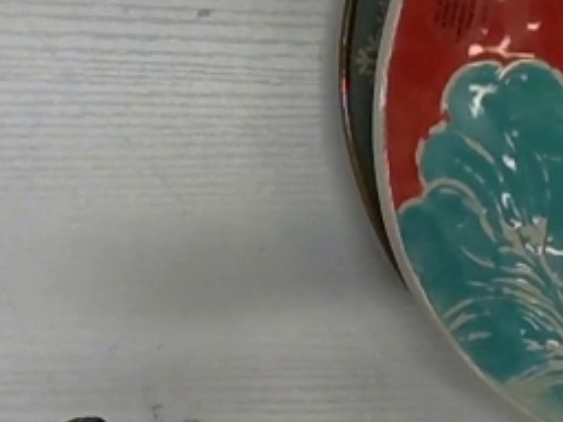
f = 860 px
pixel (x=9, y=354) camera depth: 27.3 cm
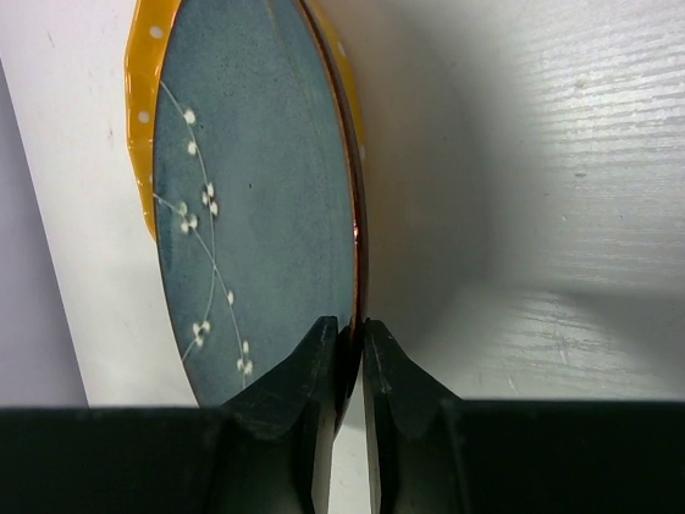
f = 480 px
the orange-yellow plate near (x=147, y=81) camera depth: 28.0 cm
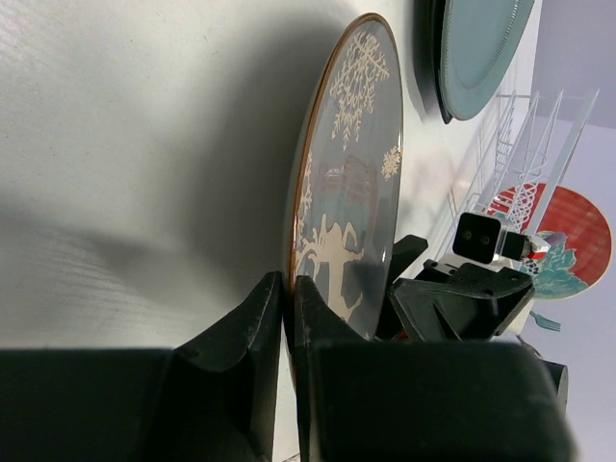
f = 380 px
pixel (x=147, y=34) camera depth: 12.4 cm
